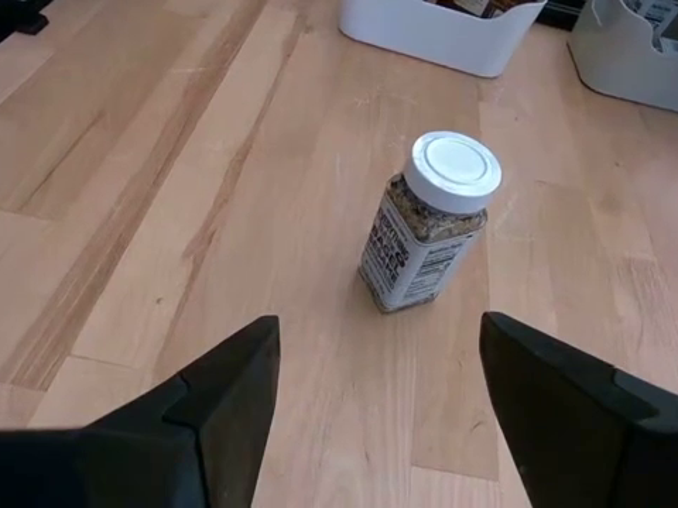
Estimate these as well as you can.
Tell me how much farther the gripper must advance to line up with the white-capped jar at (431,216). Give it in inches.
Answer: Approx. 4.6 inches.
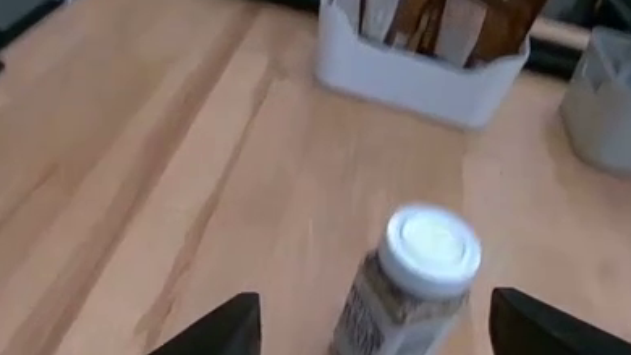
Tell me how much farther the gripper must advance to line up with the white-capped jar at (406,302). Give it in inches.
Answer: Approx. 4.4 inches.
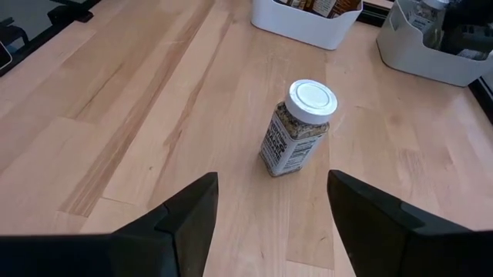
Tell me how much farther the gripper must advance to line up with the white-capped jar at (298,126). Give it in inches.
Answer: Approx. 4.6 inches.
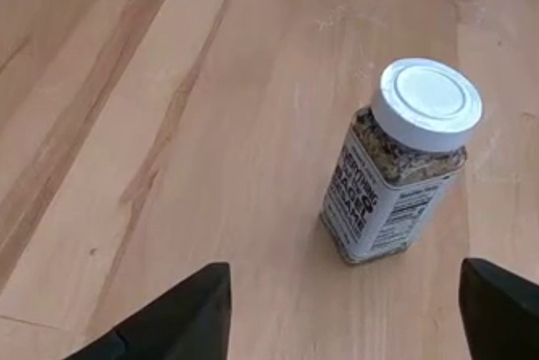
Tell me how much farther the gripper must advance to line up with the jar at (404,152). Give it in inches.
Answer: Approx. 4.6 inches.
